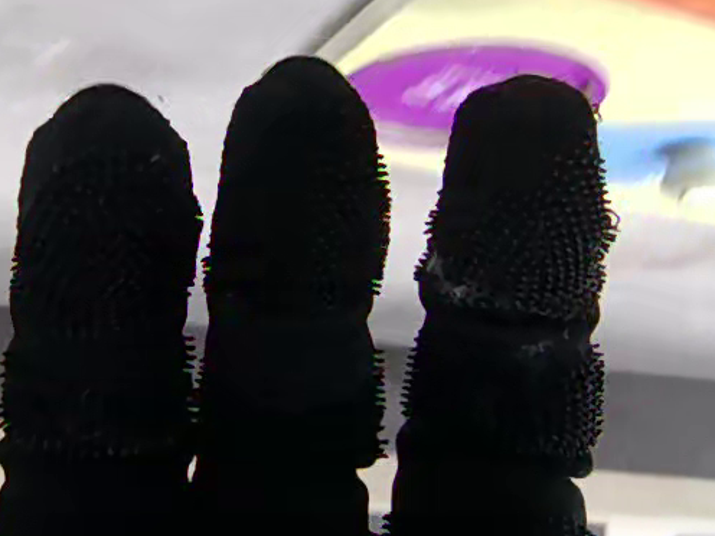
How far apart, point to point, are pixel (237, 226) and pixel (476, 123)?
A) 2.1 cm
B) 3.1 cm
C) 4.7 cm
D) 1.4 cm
B) 3.1 cm
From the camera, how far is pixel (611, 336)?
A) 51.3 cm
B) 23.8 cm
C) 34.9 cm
A) 51.3 cm
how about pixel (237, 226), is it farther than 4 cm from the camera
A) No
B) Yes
B) Yes
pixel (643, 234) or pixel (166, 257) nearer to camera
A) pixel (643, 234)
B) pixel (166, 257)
B) pixel (166, 257)
